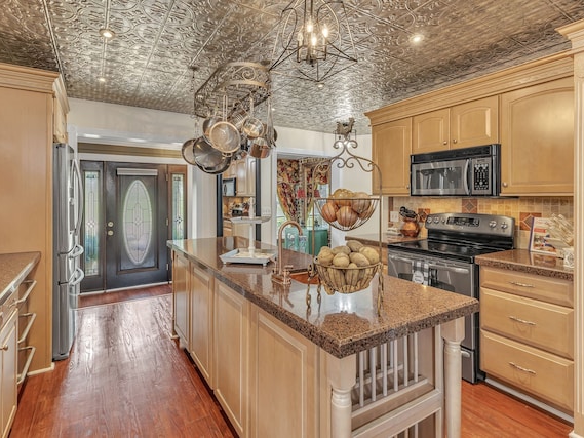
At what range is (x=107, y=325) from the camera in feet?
12.1

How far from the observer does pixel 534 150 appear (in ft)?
8.13

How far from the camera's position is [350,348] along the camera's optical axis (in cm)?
101

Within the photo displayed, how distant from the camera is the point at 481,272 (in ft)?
8.02

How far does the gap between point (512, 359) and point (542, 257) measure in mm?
759

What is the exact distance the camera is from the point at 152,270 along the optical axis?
5.43 m

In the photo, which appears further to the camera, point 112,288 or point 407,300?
point 112,288

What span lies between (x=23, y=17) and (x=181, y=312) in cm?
235

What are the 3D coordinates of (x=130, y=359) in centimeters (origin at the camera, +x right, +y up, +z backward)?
(-137, -120, -287)

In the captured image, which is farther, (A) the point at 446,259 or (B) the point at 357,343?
(A) the point at 446,259

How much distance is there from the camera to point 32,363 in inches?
103

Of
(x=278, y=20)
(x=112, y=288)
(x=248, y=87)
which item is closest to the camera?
(x=278, y=20)

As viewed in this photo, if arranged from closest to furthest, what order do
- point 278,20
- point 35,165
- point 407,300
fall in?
point 407,300 → point 278,20 → point 35,165

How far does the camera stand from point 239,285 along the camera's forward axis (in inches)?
64.5

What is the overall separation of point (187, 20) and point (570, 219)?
3.04 metres

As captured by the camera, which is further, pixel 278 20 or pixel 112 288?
pixel 112 288

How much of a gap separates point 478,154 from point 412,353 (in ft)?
6.68

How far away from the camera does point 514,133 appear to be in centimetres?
259

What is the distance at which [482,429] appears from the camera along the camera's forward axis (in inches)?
78.7

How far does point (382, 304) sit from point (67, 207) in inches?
105

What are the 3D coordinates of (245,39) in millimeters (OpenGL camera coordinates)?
(-329, 1276, -2394)

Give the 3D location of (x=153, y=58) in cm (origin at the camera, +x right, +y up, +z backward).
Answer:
(-111, 128, -270)

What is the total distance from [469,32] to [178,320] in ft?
10.7
